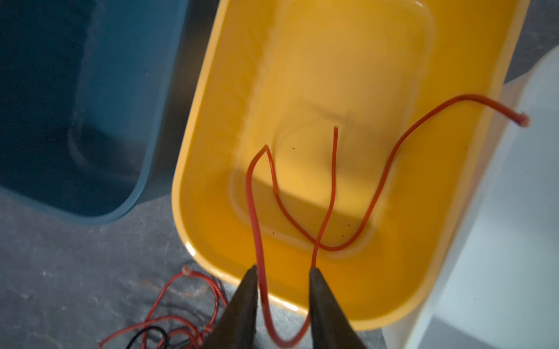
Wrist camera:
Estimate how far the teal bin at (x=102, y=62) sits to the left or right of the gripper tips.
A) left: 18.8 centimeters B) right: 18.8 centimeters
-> A)
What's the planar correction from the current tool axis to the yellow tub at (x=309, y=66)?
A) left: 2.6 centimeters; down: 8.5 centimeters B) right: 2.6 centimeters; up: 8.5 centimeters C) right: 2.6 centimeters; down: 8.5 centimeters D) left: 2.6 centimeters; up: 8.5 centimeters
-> B)
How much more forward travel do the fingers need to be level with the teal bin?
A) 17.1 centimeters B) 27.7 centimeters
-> A)
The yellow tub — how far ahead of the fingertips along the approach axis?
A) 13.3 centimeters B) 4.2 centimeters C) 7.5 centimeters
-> A)
